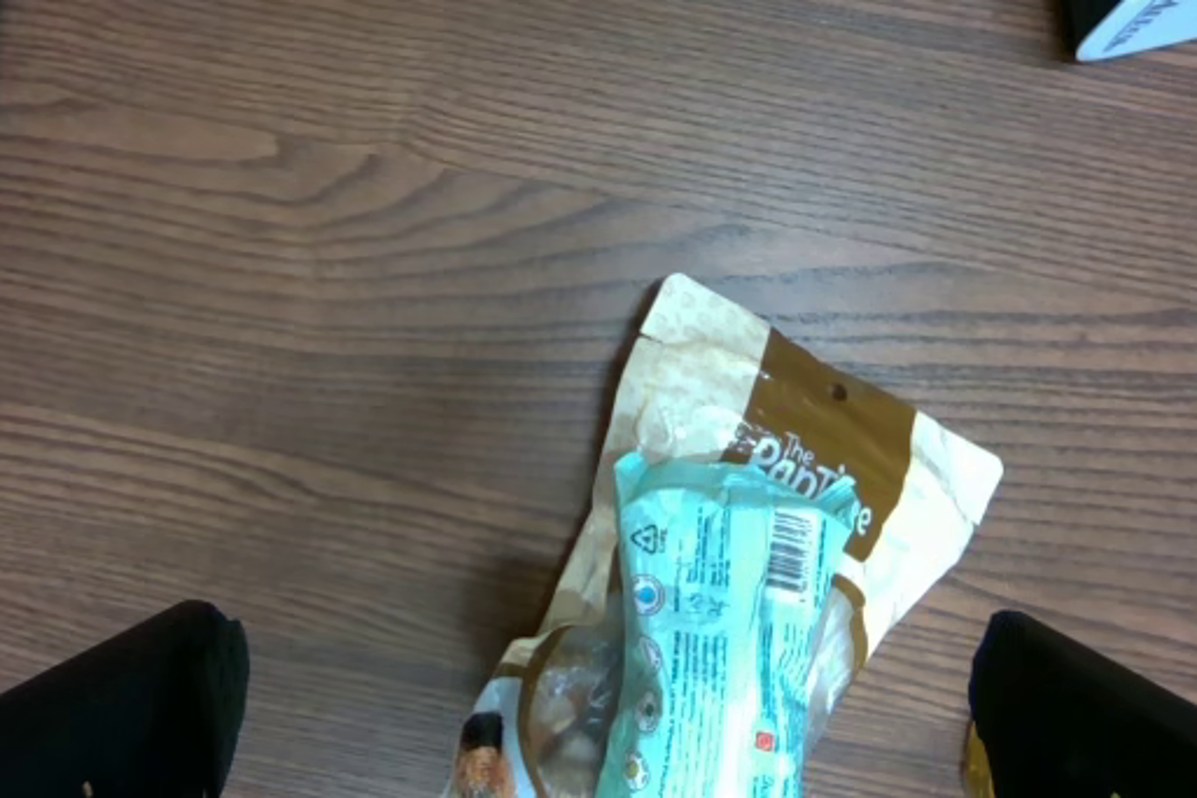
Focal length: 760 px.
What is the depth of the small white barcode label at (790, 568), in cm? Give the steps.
Actual size ~ 2.7 cm
Edges: (787, 601), (795, 515)
Size in the image = sqrt((795 - 787)**2 + (601 - 515)**2) = 86 px
Distance = focal length * actual size / size in the image = 760 * 2.7 / 86 = 23.9 cm
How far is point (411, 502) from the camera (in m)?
0.297
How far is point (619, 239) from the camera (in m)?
0.296
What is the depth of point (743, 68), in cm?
29.5
